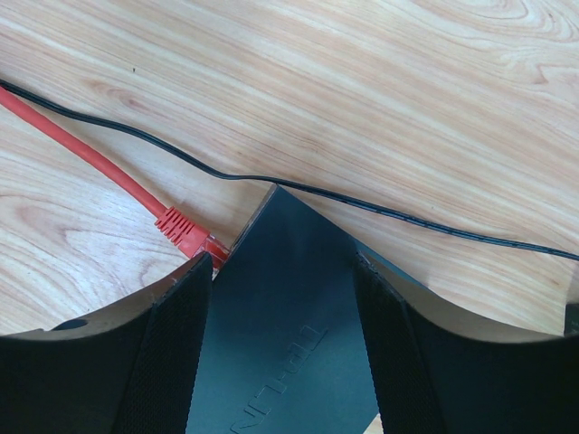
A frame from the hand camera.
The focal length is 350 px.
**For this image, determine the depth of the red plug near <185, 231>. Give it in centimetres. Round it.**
I'd estimate 15 centimetres.

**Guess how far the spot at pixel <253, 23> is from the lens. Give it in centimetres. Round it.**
Roughly 16 centimetres from the viewpoint.

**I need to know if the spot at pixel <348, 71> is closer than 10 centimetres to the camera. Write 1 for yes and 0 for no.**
0

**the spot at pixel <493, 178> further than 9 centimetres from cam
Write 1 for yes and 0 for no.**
1

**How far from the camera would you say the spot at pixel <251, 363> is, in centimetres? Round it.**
The spot at pixel <251, 363> sits about 15 centimetres away.

